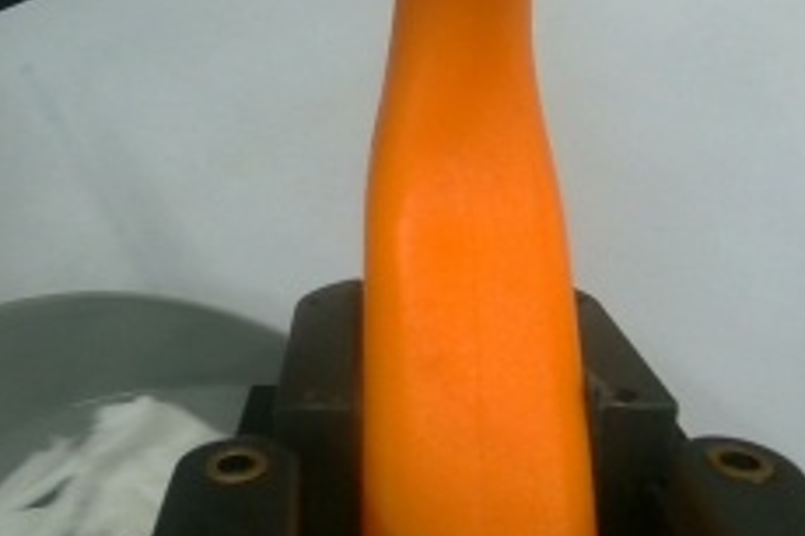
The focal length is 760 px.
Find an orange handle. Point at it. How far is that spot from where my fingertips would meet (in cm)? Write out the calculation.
Where the fingertips would meet: pixel (433, 345), depth ≈ 11.2 cm
Orange handle: pixel (481, 513), depth ≈ 7.3 cm
Ahead = object depth − fingertip depth = 7.3 − 11.2 = -3.9 cm
Right of the fingertips ≈ 0.2 cm
Down from the fingertips ≈ 1.4 cm
Distance = √(ahead² + right² + down²) = √((-3.9)² + 0.2² + 1.4²) = 4.1 cm
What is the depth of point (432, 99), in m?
0.091
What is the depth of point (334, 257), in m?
0.257
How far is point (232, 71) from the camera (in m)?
0.316
